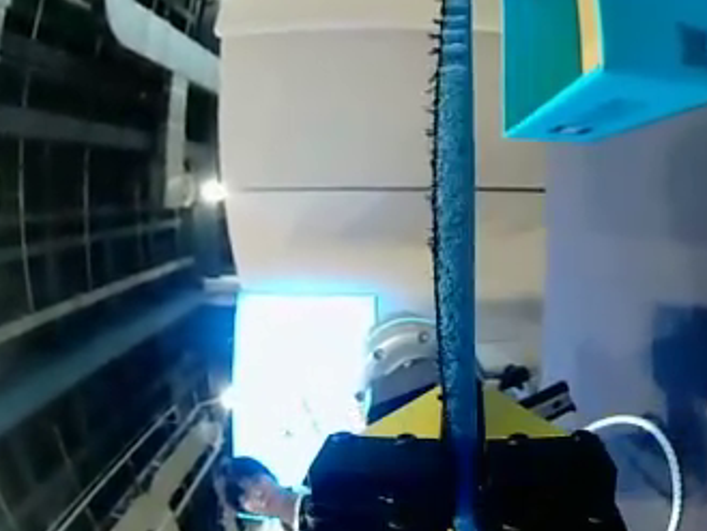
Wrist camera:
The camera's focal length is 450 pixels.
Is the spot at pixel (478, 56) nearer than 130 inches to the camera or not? yep
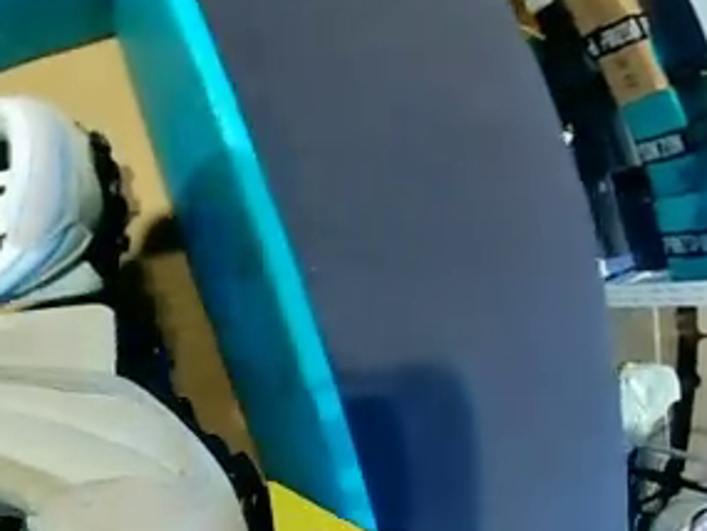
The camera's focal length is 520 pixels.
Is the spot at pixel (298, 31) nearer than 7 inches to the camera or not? nope
